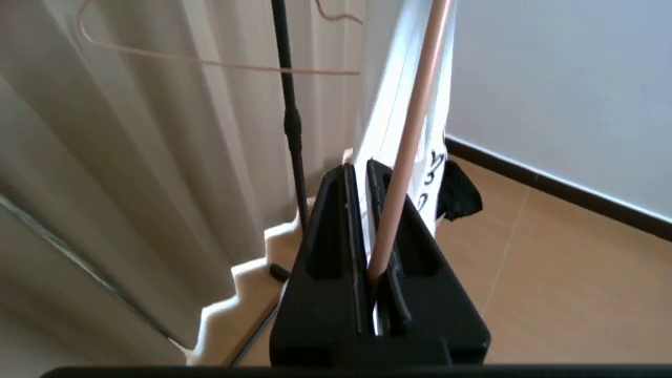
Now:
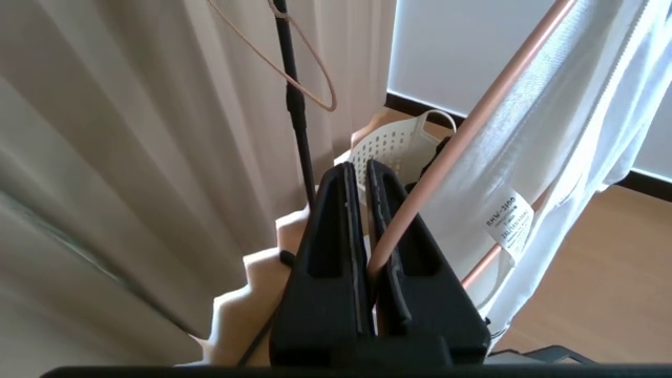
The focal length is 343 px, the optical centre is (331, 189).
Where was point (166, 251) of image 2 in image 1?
[158, 260]
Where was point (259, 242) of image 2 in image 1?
[247, 252]
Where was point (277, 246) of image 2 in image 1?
[265, 256]
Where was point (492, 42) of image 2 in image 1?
[481, 70]
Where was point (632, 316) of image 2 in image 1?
[606, 337]
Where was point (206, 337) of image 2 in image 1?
[192, 347]
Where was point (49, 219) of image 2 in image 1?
[48, 227]
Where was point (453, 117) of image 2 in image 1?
hidden
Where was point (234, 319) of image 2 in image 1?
[220, 331]
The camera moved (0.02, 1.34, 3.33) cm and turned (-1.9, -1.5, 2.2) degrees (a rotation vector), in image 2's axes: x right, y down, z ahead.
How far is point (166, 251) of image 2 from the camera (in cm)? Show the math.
Same point in image 1: (158, 260)
Lens distortion: small
Without the rotation = (158, 260) rotated by (1.9, 1.5, -2.2) degrees = (173, 254)
Disparity in x = 173 − 166 = 7 px, too small to triangulate
Estimated depth ≈ 82.3 cm
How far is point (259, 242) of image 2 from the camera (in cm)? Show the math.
Same point in image 1: (247, 252)
Lens distortion: small
Without the rotation = (247, 252) rotated by (1.9, 1.5, -2.2) degrees = (259, 243)
Disparity in y = 243 − 242 = 1 px, too small to triangulate
Estimated depth ≈ 119.4 cm
